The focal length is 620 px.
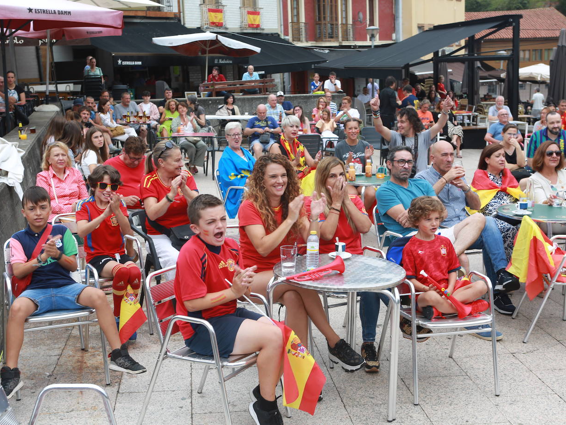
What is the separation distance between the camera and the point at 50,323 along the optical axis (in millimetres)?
4901

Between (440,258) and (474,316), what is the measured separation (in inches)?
16.7

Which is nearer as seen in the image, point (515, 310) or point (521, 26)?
point (515, 310)

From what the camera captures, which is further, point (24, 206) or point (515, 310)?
point (515, 310)

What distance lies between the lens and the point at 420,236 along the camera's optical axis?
4.05 metres

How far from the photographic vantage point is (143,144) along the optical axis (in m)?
5.60

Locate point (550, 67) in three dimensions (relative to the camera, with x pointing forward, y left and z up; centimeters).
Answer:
(1625, -709, 383)

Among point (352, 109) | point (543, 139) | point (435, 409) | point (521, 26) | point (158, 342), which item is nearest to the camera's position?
point (435, 409)

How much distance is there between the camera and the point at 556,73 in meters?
16.0

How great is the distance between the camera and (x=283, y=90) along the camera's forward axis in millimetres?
28534

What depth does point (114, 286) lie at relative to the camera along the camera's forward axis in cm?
430

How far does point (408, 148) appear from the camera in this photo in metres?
4.88

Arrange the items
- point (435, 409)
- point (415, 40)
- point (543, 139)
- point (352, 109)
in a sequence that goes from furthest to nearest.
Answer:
1. point (415, 40)
2. point (352, 109)
3. point (543, 139)
4. point (435, 409)

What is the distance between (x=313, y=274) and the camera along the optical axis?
347 cm

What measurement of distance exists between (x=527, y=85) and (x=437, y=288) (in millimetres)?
38089

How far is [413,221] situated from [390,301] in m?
0.73

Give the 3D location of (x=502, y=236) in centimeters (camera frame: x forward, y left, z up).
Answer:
(527, -188, -21)

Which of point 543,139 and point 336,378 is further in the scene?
point 543,139

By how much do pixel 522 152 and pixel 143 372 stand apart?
18.8ft

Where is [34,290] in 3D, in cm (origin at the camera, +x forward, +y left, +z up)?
(381, 153, -48)

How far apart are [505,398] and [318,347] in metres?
1.32

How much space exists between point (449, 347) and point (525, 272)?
80 cm

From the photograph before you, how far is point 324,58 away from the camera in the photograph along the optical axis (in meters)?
23.0
